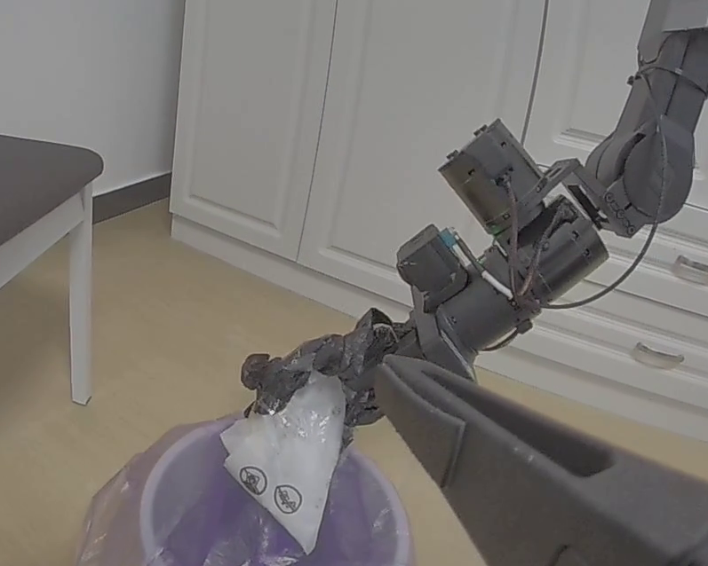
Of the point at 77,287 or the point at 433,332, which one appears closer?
the point at 433,332

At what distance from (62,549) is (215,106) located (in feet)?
3.087

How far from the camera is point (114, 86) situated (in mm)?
1034

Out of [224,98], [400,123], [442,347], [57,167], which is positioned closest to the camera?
[442,347]

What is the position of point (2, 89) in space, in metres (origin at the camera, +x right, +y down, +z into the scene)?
(-0.731, -0.393, 0.718)

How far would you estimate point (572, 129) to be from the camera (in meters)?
0.825

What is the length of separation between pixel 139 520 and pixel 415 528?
467 mm

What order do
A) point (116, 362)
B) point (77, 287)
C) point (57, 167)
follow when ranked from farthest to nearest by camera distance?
1. point (116, 362)
2. point (77, 287)
3. point (57, 167)

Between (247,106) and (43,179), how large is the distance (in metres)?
0.679

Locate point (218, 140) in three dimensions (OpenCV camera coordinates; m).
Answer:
(-0.313, -0.339, 1.049)

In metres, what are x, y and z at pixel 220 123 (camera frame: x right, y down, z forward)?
(-0.303, -0.375, 1.028)

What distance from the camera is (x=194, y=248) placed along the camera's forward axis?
122.7cm

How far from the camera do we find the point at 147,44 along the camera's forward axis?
3.555ft

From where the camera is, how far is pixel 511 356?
1.066m

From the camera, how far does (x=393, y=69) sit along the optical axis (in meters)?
0.869

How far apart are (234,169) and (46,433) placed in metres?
0.719

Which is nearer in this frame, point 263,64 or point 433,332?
point 433,332

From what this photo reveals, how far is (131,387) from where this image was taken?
2.469ft

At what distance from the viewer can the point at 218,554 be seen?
44.7cm

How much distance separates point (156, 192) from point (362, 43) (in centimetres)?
88.0

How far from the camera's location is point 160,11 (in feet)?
3.538

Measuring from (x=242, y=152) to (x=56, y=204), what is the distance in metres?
0.690

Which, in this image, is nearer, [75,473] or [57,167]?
[57,167]
